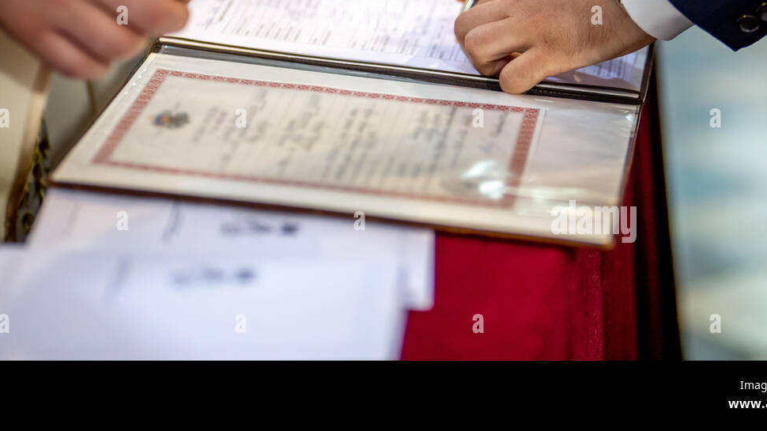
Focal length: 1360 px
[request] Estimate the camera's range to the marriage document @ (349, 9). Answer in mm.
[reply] 941 millimeters
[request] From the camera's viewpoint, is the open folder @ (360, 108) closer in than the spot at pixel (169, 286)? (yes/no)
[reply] No
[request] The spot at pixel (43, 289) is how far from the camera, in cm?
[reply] 67.6 centimeters
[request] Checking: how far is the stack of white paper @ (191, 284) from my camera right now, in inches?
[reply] 26.8 inches
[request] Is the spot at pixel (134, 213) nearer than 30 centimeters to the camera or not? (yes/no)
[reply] No
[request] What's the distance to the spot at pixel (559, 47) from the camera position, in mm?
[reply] 833 millimeters
